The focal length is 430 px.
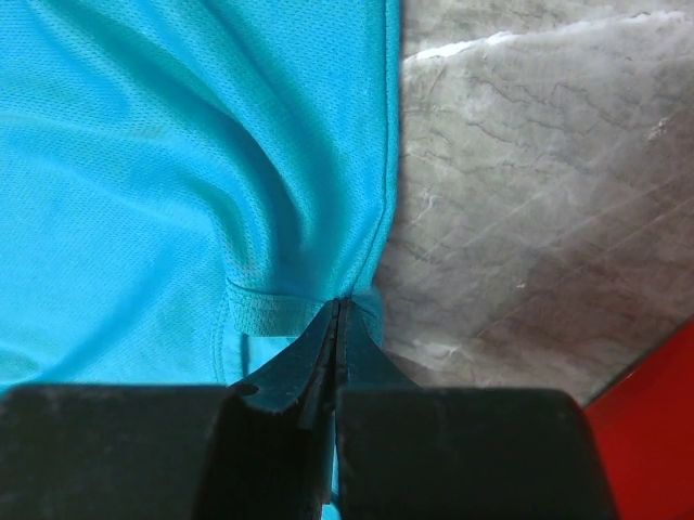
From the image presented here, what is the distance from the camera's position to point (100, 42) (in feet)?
0.44

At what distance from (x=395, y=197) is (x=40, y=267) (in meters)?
0.16

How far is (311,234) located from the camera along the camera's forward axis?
0.496 ft

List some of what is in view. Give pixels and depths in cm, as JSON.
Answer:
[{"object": "teal cloth", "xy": [163, 163], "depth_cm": 15.1}]

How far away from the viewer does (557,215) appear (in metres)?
0.14

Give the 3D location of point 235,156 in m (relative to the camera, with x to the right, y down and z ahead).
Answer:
(-0.040, -0.034, 0.142)

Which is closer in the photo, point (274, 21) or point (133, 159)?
point (274, 21)

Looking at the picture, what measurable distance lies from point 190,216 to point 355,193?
6.3 centimetres

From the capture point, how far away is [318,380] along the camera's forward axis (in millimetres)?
82

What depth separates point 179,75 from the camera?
139 mm

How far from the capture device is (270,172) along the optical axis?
0.14 m

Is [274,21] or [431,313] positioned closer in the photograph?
[274,21]

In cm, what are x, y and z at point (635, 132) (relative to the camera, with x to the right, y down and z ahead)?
(8.1, -3.6, 12.3)

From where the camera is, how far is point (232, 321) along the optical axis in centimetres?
17.7

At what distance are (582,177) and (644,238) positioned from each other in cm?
3.0

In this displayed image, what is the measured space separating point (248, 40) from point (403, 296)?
102mm

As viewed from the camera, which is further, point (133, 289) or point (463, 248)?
point (133, 289)

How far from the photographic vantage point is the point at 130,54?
0.450 feet
